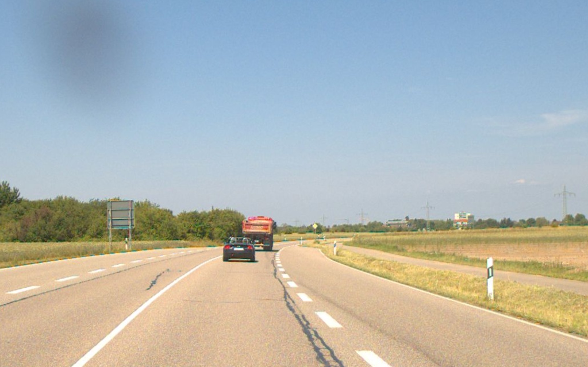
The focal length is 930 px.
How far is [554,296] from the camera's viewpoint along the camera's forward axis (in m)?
24.3

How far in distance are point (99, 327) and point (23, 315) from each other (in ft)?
9.07

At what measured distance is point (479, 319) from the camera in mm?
17541

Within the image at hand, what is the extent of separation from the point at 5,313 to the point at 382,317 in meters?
7.05

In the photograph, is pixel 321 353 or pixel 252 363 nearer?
pixel 252 363

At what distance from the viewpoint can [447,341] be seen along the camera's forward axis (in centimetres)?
1371

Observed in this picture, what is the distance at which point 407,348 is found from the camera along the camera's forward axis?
1277 cm

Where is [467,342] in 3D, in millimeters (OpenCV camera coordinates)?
(2545, 2220, 13660)

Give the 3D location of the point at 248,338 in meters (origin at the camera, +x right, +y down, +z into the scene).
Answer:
(-0.67, 2.19, 13.62)

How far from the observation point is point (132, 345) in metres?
12.5

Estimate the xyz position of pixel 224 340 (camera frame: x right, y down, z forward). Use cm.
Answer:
(-101, 216, 1332)

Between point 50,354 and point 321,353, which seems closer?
point 50,354

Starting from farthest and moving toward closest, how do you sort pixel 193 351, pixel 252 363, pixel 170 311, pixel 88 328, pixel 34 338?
pixel 170 311 > pixel 88 328 > pixel 34 338 > pixel 193 351 > pixel 252 363

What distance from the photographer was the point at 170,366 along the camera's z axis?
421 inches

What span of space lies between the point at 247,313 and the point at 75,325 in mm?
3881

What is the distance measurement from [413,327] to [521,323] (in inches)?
95.8

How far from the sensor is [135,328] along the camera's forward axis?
14861 millimetres

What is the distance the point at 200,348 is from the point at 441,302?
1043 cm

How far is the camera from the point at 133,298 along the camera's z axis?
69.8 ft

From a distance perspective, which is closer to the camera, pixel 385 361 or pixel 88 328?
pixel 385 361

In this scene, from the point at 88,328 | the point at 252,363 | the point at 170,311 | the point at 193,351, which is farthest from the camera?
the point at 170,311

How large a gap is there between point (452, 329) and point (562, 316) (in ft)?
14.8

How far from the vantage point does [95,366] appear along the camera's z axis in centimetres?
1054
